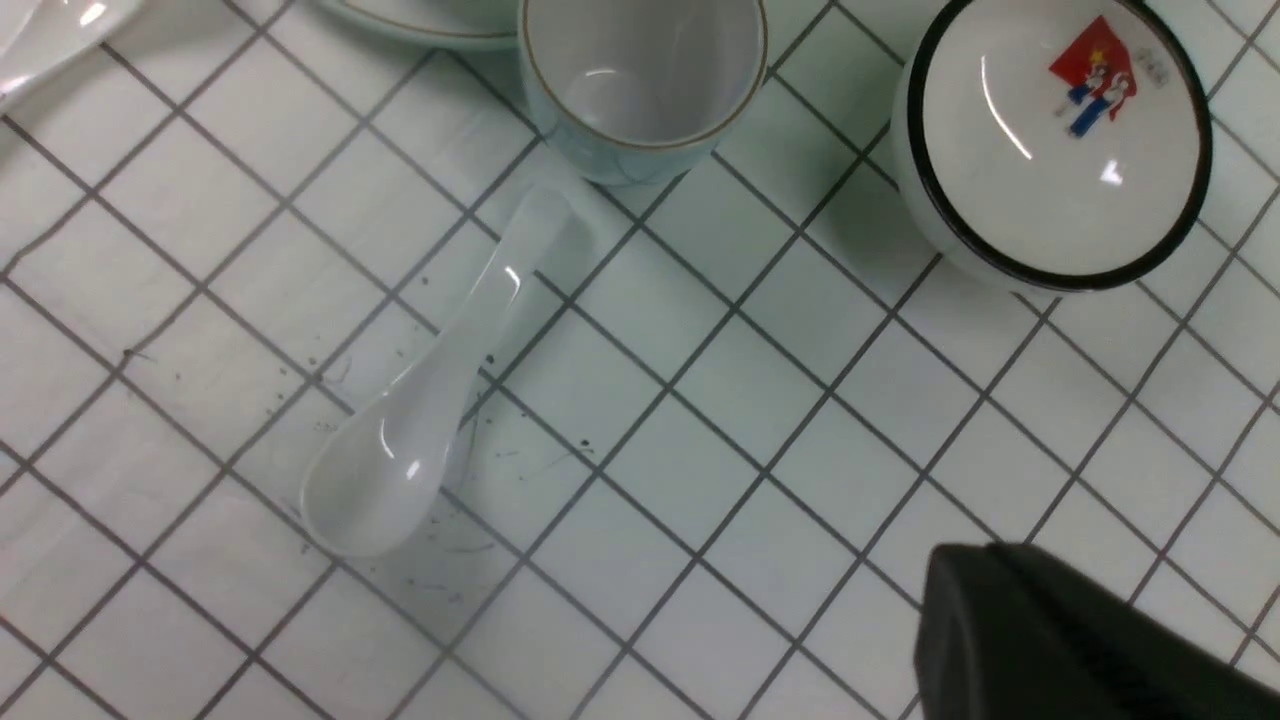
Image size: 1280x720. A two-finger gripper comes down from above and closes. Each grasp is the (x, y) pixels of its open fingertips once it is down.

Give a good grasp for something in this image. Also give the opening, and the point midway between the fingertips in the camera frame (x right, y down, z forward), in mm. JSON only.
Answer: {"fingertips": [[402, 327], [508, 398]], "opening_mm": 44, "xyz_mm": [-71, -5, 318]}

